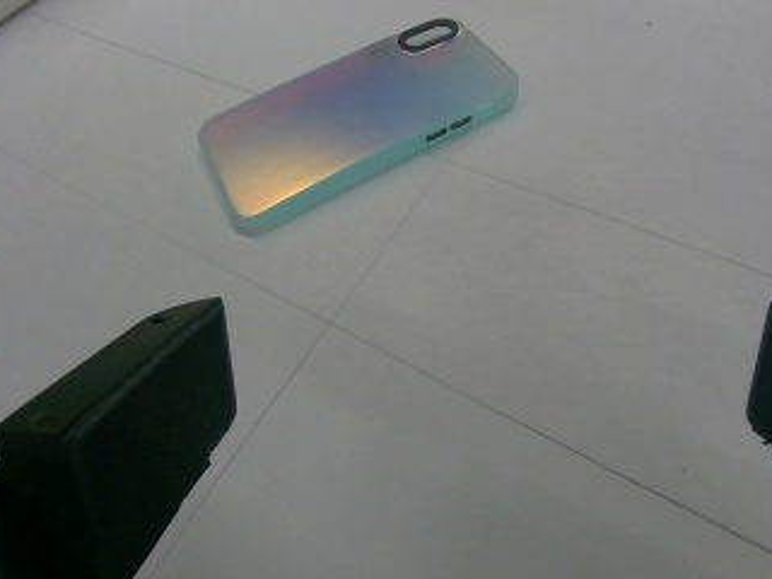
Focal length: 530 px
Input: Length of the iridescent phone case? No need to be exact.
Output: 15 cm.
